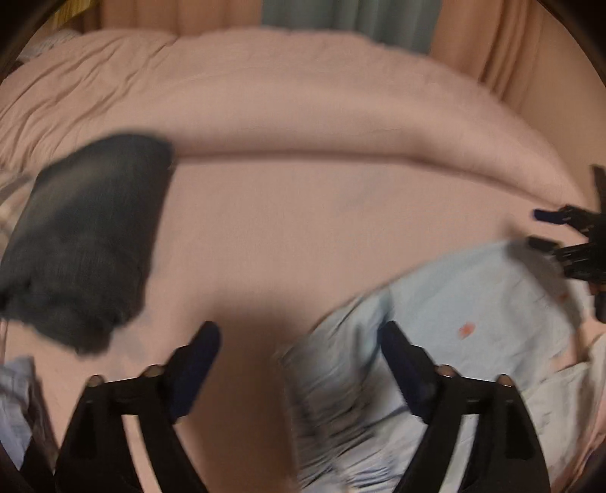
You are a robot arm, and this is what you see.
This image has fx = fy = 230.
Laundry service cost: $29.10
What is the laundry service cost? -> $29.10
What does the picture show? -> Black gripper fingers reach over a pink bed with a folded dark cloth on the left and a rumpled light-blue garment on the right.
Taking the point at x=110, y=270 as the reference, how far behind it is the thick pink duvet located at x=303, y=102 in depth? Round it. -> 7 cm.
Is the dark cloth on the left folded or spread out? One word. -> Folded
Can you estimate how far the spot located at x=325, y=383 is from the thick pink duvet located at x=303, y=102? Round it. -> 28 cm.
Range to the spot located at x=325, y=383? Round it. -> 15 cm.
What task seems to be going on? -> Handling clothes on a bed
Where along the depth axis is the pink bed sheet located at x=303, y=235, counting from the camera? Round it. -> 22 cm.
